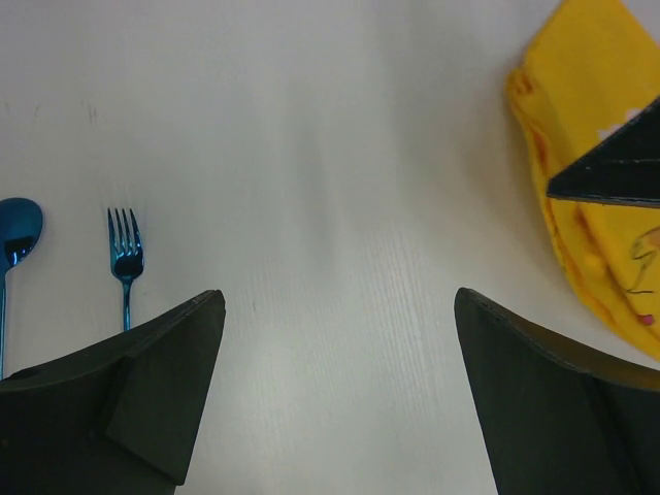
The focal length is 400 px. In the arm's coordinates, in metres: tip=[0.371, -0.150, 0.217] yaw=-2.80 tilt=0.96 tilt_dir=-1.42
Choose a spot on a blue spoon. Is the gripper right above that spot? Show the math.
Blue spoon: pixel (22, 217)
Where the gripper would land: (280, 286)
Error right in the image ≈ -0.193 m
Error up in the image ≈ 0.054 m
Image right, in the arm's axes = (cos(yaw), sin(yaw)) = (cos(-2.80), sin(-2.80)) = (-0.942, -0.335)
Image up, in the arm's axes = (-sin(yaw), cos(yaw)) = (0.335, -0.942)
Move = error right × image right + error up × image up = -0.193 × (-0.942, -0.335) + 0.054 × (0.335, -0.942) = (0.200, 0.014) m
Goal = tip + move = (0.371, -0.150) + (0.200, 0.014) = (0.571, -0.136) m
Distance to move = √(0.200² + 0.014²) = 0.200 m
Lined up (within 0.02 m)? 0.200 ≥ 0.02, so no
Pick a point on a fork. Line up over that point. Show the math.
Fork: pixel (127, 255)
Where the gripper would land: (280, 286)
Error right in the image ≈ -0.120 m
Error up in the image ≈ 0.026 m
Image right, in the arm's axes = (cos(yaw), sin(yaw)) = (cos(-2.80), sin(-2.80)) = (-0.942, -0.335)
Image up, in the arm's axes = (-sin(yaw), cos(yaw)) = (0.335, -0.942)
Move = error right × image right + error up × image up = -0.120 × (-0.942, -0.335) + 0.026 × (0.335, -0.942) = (0.122, 0.016) m
Goal = tip + move = (0.371, -0.150) + (0.122, 0.016) = (0.493, -0.134) m
Distance to move = √(0.122² + 0.016²) = 0.123 m
Already lined up (within 0.02 m)? 0.123 ≥ 0.02, so no
